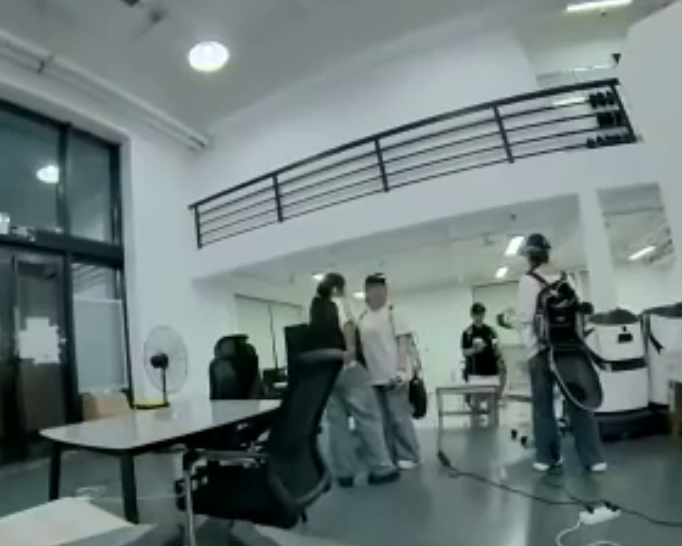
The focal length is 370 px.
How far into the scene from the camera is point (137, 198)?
4747 mm

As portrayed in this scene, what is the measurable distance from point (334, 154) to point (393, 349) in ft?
10.303

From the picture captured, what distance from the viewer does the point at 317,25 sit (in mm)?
5005

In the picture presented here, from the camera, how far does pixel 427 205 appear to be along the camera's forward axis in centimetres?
445.4

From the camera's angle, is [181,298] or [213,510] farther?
[181,298]

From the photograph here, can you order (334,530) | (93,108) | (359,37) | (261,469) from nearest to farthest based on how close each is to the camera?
(261,469), (334,530), (93,108), (359,37)

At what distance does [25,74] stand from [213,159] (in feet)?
10.206

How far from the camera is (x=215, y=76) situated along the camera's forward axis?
5424 mm

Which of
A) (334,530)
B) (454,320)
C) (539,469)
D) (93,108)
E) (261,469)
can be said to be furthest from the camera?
(454,320)

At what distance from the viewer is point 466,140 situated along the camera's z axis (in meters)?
4.626

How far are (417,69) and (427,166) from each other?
1453mm

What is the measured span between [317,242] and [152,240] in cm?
235.0

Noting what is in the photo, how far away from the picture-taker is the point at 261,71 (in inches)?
215.48

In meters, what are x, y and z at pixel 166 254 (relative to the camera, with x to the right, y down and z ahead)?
(-2.504, -0.339, 5.050)

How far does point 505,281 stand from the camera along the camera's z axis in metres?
7.615

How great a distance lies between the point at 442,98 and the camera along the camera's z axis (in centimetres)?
484.2

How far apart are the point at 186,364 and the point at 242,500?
2.799m

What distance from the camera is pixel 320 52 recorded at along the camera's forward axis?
208.91 inches

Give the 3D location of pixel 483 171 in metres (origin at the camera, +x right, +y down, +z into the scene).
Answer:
(1.604, -1.129, 4.317)

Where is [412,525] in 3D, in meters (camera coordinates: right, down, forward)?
(0.478, 1.330, 1.806)

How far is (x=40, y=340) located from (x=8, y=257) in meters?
1.030

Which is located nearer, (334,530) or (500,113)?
(334,530)
